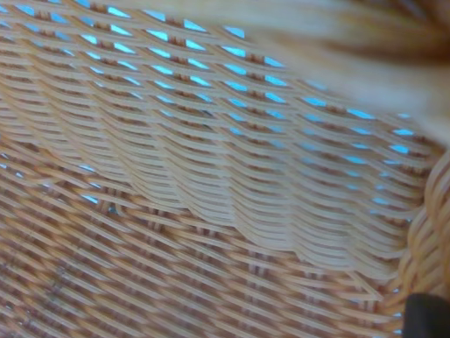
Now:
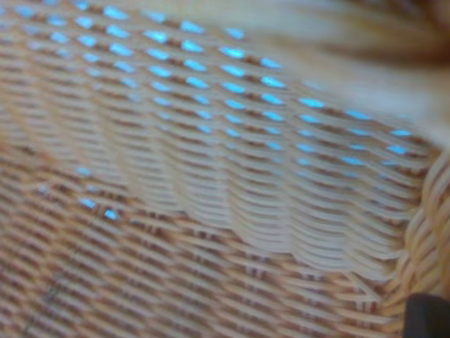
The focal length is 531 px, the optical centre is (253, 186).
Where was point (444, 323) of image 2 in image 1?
on the gripper
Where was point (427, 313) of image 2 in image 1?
on the gripper
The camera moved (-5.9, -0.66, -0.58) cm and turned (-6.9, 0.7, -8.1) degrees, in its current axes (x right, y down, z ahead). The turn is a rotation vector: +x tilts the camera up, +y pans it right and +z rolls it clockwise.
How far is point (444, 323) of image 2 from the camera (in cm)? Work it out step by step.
Match in image 1: it moves with the camera, so can't triangulate
Depth ≈ 10.6 cm
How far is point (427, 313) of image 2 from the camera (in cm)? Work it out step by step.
Match in image 1: it moves with the camera, so can't triangulate
Depth ≈ 11.1 cm
